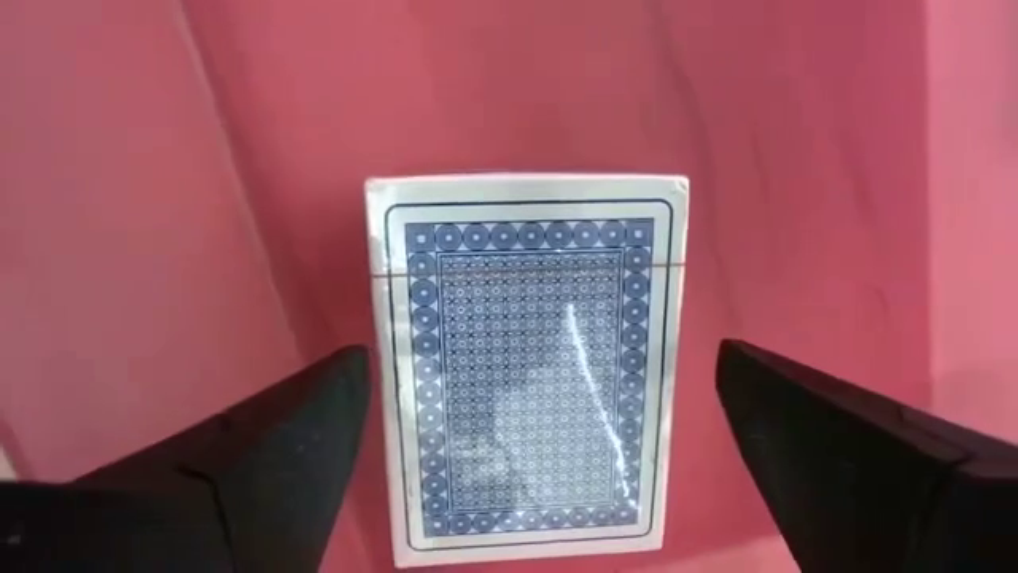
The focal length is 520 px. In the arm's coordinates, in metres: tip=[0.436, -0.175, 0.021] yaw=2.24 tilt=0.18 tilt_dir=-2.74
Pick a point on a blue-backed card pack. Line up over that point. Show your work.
Blue-backed card pack: pixel (525, 365)
Where the gripper would land: (555, 366)
Error right in the picture ≈ -0.006 m
Error up in the picture ≈ 0.001 m
Picture right, in the arm's axes = (cos(yaw), sin(yaw)) = (cos(2.24), sin(2.24)) = (-0.620, 0.784)
Picture up, in the arm's axes = (-sin(yaw), cos(yaw)) = (-0.784, -0.620)
Move = error right * picture right + error up * picture up = -0.006 * (-0.620, 0.784) + 0.001 * (-0.784, -0.620) = (0.003, -0.005) m
New position = tip + move = (0.436, -0.175) + (0.003, -0.005) = (0.439, -0.180) m
Length of the move = sqrt(0.003^2 + (-0.005)^2) = 0.006 m
Lined up before moving (within 0.02 m)? 0.006 < 0.02, so yes
